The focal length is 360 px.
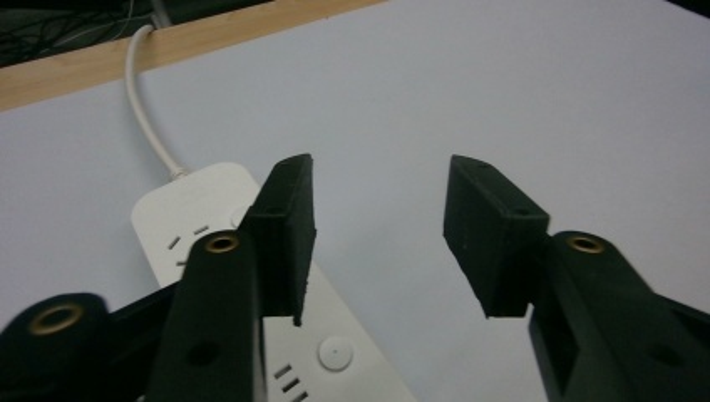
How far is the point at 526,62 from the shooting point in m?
0.366

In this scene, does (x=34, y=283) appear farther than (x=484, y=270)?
Yes

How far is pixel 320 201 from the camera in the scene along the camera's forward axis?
0.245 metres

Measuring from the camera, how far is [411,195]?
0.252 meters

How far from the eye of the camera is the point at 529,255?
81 mm

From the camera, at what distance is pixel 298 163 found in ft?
0.357

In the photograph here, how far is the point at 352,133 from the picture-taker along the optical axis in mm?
286

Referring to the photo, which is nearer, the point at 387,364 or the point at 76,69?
the point at 387,364

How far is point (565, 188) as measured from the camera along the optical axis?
265 millimetres

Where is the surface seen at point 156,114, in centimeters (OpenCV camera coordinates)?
(-15.8, -6.9, 28.8)

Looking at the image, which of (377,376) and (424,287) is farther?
(424,287)

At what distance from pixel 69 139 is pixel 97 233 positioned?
0.097m

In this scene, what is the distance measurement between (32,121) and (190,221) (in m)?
0.196

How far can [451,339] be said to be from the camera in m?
0.196

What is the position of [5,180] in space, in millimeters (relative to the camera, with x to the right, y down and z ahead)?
(-235, -14, 243)

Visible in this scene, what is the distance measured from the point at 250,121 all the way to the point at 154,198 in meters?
0.110

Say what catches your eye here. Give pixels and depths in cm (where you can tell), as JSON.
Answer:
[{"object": "round button", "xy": [335, 354], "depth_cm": 15.4}, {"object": "power strip", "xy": [208, 226]}, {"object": "cord", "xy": [139, 109]}]

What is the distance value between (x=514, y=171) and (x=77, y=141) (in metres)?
0.326
